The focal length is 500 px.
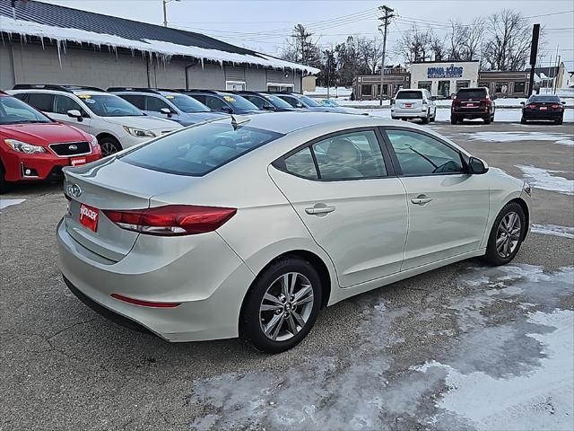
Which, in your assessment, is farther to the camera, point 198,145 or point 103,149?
point 103,149

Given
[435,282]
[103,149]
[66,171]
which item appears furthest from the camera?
[103,149]

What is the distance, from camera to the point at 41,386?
2.75 meters

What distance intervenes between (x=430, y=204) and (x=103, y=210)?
7.85 feet

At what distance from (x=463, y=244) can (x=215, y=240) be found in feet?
8.12

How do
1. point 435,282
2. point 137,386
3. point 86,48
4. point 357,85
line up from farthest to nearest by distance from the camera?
point 357,85 > point 86,48 > point 435,282 > point 137,386

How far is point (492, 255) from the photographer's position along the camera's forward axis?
4652 millimetres

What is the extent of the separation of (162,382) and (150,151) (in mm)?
1611

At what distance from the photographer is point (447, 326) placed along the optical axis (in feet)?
11.7

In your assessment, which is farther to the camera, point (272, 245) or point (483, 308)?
point (483, 308)

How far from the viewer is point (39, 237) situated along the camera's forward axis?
17.7ft

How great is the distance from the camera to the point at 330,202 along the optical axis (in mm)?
3188

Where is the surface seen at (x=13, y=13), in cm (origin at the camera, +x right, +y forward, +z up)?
(-895, 1630, 660)

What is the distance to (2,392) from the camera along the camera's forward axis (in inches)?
106

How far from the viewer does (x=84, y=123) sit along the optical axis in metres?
9.62

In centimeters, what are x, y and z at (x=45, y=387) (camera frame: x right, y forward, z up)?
(-133, 274, -95)

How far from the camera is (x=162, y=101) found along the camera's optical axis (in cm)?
1213

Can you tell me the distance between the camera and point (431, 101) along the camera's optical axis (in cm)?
2780

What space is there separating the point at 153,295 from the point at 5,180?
5.94 meters

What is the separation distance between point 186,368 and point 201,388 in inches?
9.4

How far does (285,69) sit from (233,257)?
27370mm

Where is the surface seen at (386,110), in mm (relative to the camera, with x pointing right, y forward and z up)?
(7893, 39594, 8321)

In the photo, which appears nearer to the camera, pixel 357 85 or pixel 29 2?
pixel 29 2
